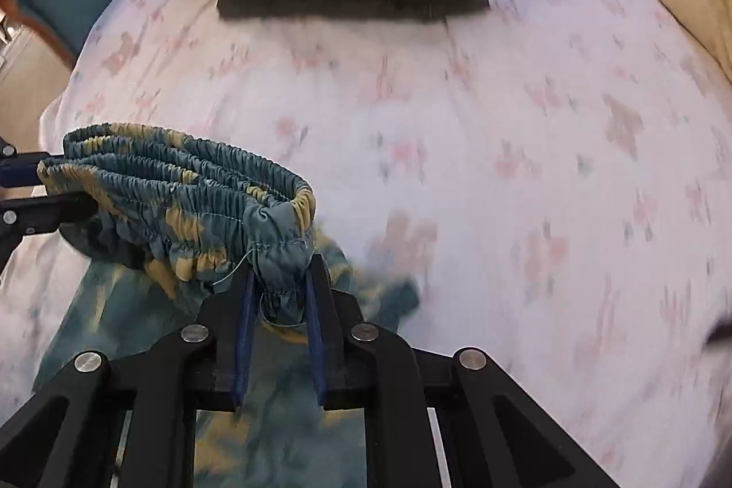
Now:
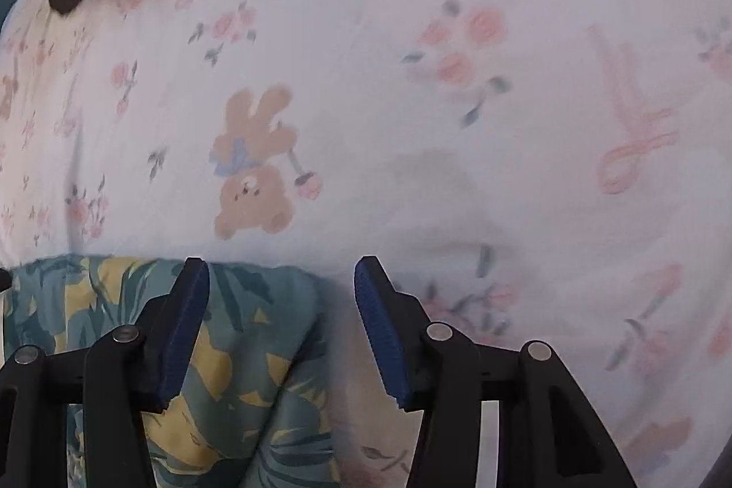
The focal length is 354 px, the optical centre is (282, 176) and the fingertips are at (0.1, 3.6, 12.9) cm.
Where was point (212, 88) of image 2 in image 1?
[380, 199]
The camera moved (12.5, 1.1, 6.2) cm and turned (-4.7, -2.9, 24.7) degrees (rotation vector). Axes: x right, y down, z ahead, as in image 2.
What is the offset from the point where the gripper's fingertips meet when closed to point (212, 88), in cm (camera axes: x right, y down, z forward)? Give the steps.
Same point in image 1: (380, 199)
Lens distortion: small
With the camera's turn undone = (380, 199) rotated by (4.7, 2.9, -24.7) degrees = (394, 123)
Parallax in x = 394 - 212 = 182 px
Pixels from centre = 394 - 282 = 112 px
Depth = (focal length * move right - pixels from centre * move ahead) / parallax = (354 * 12.5 - 112 * 6.2) / 182 = (4425 - 694.4) / 182 = 3730.6 / 182 = 20.5 cm
Right of the camera: about -4.2 cm
Down from the camera: about -5.3 cm
From the fingertips = (right, down, depth) - fingertips = (-4.2, -5.3, 20.5) - (0.1, 3.6, 12.9) = (-4.3, -8.9, 7.6) cm
Is that point where the fingertips would close? no
